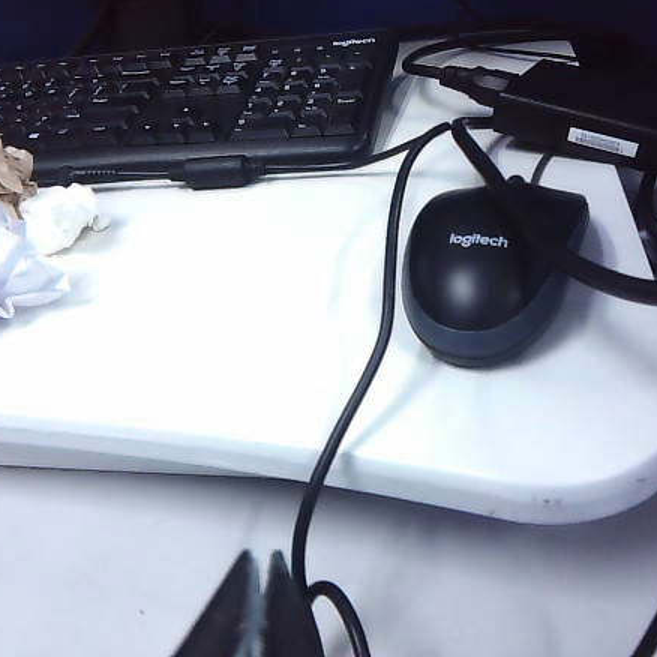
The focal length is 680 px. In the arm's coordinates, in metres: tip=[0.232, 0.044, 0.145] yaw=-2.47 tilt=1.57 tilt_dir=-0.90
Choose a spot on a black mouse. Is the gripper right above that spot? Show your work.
Black mouse: pixel (495, 267)
Spot straight below the gripper: below the image
Offset right in the image ≈ 0.058 m
Offset up in the image ≈ 0.135 m
Image right, in the arm's axes = (cos(yaw), sin(yaw)) = (cos(-2.47), sin(-2.47)) = (-0.783, -0.622)
Image up, in the arm's axes = (-sin(yaw), cos(yaw)) = (0.622, -0.783)
Move = offset right × image right + offset up × image up = 0.058 × (-0.783, -0.622) + 0.135 × (0.622, -0.783) = (0.039, -0.142) m
New position = tip + move = (0.232, 0.044) + (0.039, -0.142) = (0.271, -0.098) m
Distance to move = √(0.039² + (-0.142)²) = 0.147 m
Lined up (within 0.02 m)? 0.147 ≥ 0.02, so no
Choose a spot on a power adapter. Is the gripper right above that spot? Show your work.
Power adapter: pixel (645, 117)
Spot straight below the gripper: below the image
Offset right in the image ≈ 0.154 m
Offset up in the image ≈ 0.268 m
Image right, in the arm's axes = (cos(yaw), sin(yaw)) = (cos(-2.47), sin(-2.47)) = (-0.783, -0.622)
Image up, in the arm's axes = (-sin(yaw), cos(yaw)) = (0.622, -0.783)
Move = offset right × image right + offset up × image up = 0.154 × (-0.783, -0.622) + 0.268 × (0.622, -0.783) = (0.046, -0.306) m
New position = tip + move = (0.232, 0.044) + (0.046, -0.306) = (0.278, -0.262) m
Distance to move = √(0.046² + (-0.306)²) = 0.309 m
Lined up (within 0.02 m)? 0.309 ≥ 0.02, so no
